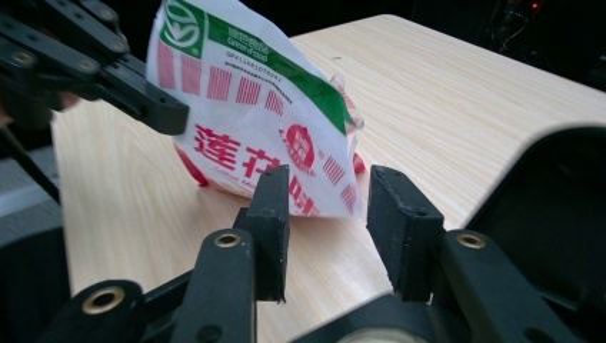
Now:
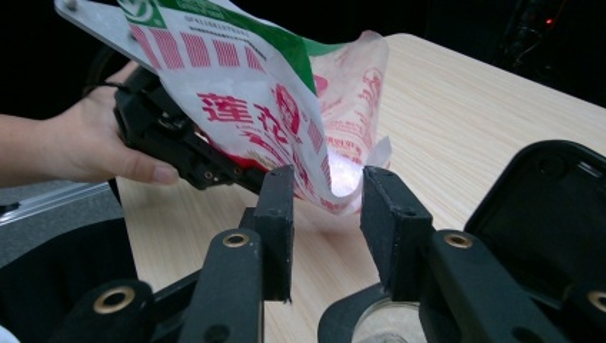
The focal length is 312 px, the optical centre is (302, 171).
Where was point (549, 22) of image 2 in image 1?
[535, 6]
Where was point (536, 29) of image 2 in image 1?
[522, 13]
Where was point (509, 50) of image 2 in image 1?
[496, 35]
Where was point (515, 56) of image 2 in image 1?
[501, 41]
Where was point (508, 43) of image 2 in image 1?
[494, 28]
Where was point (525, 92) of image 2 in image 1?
[515, 74]
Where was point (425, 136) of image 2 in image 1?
[409, 123]
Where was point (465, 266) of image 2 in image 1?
on the gripper
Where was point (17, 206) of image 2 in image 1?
out of view
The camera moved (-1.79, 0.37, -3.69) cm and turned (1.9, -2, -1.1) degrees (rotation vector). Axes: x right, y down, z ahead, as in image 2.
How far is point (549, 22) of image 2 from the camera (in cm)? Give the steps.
In image 1: (535, 6)
Lens distortion: small
With the camera's turn undone = (535, 6) rotated by (-1.9, 2, 1.1) degrees = (551, 19)
Disparity in y = 19 - 22 = -3 px, too small to triangulate
Depth ≈ 161.3 cm
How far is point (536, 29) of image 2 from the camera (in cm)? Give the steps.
In image 1: (522, 13)
Lens distortion: small
With the camera's turn undone = (522, 13) rotated by (-1.9, 2, 1.1) degrees = (538, 26)
Disparity in y = 26 - 29 = -3 px, too small to triangulate
Depth ≈ 162.4 cm
